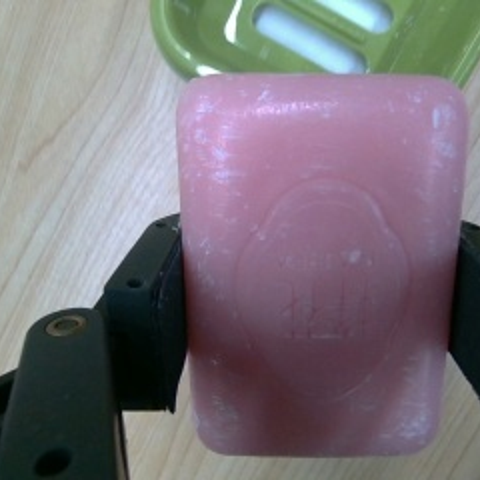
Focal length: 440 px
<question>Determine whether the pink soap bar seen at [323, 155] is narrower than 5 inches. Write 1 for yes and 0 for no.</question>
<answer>1</answer>
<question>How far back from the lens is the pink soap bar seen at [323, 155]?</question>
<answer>The depth is 2.9 inches.</answer>
